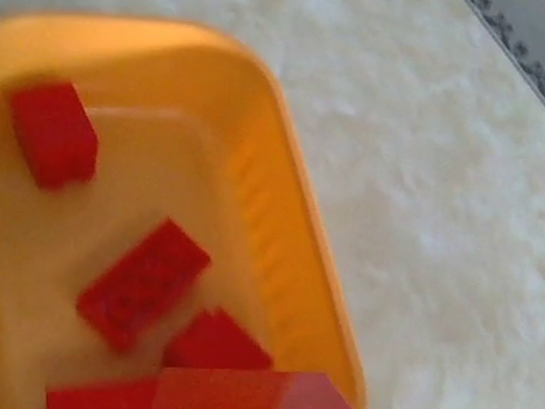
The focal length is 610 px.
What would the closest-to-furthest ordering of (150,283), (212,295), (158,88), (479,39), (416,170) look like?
(150,283)
(212,295)
(158,88)
(416,170)
(479,39)

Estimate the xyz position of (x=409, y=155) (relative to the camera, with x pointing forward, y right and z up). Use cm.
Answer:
(43.3, 9.5, 3.3)

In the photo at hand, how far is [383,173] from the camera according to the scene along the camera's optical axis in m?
0.415

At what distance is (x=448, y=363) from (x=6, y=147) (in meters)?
0.280

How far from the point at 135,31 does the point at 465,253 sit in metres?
0.249

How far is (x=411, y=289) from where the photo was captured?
0.378m

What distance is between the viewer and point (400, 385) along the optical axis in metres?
0.343

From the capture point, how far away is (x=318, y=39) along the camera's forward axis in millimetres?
456

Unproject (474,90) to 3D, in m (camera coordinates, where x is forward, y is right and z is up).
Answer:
(0.491, 0.157, 0.088)

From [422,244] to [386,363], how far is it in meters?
0.089

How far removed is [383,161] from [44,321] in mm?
245

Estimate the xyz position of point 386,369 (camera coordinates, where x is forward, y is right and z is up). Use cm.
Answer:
(34.5, 6.6, -9.5)

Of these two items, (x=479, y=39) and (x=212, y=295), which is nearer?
(x=212, y=295)

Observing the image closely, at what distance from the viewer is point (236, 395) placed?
0.097m

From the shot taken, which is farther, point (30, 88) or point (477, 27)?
point (477, 27)

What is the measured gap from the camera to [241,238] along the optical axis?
34.5 cm

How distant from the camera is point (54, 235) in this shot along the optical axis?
308 mm

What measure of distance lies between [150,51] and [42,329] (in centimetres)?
15.4

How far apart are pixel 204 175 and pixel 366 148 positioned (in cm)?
12.2

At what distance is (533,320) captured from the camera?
1.316 ft

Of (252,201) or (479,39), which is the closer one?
(252,201)

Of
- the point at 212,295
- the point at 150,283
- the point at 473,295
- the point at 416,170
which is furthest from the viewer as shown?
the point at 416,170

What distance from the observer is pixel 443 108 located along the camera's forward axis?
0.468m
